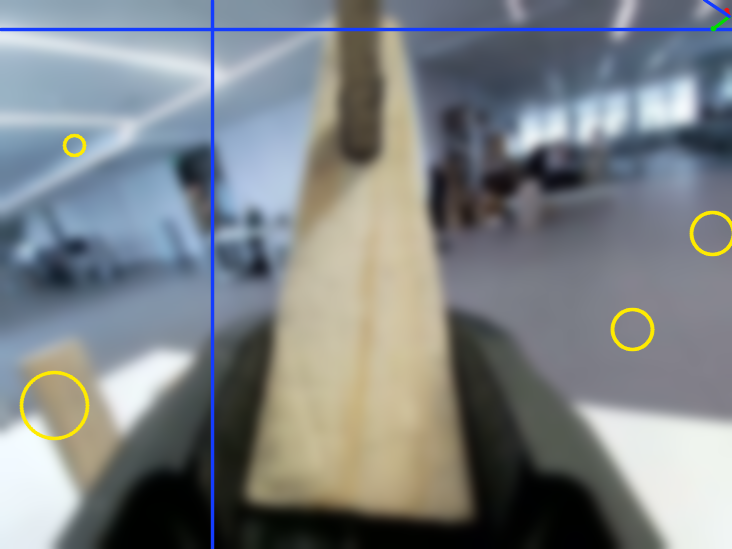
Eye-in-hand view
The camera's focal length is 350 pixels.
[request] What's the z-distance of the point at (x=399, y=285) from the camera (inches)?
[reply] 3
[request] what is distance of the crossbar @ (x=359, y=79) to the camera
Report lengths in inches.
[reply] 3
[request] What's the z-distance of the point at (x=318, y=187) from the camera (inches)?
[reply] 4
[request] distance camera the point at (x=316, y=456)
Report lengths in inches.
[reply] 3
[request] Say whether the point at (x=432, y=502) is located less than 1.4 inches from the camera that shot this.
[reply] Nope
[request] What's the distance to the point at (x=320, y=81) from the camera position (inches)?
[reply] 5
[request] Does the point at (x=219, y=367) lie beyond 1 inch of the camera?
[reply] Yep
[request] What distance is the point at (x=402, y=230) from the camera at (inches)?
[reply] 4
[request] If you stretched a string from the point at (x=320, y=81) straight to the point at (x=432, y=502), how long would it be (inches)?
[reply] 5
